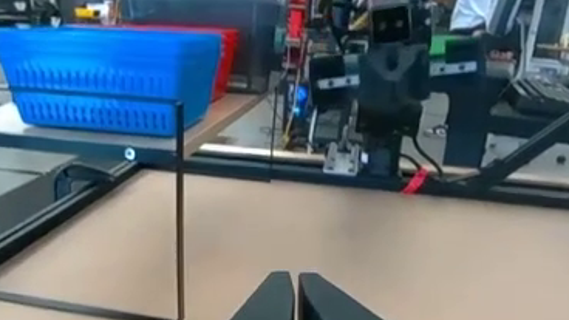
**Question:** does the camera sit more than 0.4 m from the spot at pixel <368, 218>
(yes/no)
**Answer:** Yes

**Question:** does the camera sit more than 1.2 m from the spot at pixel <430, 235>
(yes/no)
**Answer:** No

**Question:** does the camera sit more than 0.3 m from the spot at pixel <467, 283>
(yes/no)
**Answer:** Yes

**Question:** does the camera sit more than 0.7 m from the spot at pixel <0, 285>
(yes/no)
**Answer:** No

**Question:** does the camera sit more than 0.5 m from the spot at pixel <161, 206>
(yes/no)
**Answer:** Yes

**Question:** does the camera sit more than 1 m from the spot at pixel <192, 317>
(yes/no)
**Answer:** No

